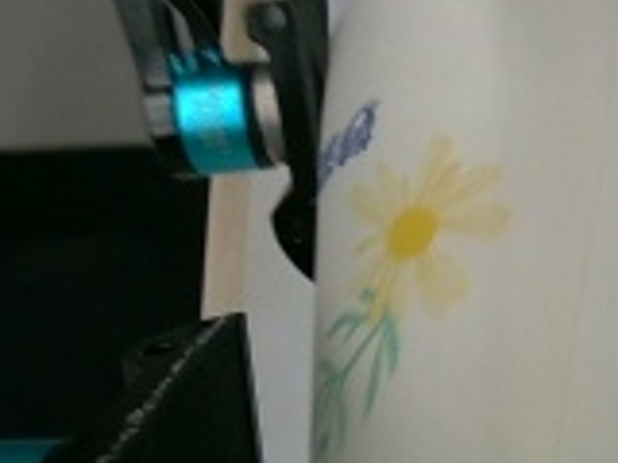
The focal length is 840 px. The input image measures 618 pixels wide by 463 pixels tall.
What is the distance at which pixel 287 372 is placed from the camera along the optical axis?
0.771ft

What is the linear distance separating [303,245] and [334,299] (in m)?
0.029

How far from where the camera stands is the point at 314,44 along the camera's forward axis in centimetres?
11.9

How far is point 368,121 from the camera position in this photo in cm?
9.9

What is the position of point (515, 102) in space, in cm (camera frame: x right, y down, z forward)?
(2.2, -1.4, 8.9)

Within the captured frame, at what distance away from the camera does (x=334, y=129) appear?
105mm

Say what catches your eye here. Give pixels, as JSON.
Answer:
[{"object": "paper cup", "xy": [573, 399]}]

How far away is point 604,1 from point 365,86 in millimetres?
30

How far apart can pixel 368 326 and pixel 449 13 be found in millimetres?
37

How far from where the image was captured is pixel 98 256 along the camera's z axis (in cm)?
44.3

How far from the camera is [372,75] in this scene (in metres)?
0.102

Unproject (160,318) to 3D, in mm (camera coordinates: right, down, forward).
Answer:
(-66, 42, 415)

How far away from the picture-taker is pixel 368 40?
0.339 ft

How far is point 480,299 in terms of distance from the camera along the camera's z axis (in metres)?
0.083

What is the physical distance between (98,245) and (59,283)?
0.030 metres

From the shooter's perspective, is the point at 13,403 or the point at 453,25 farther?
the point at 13,403
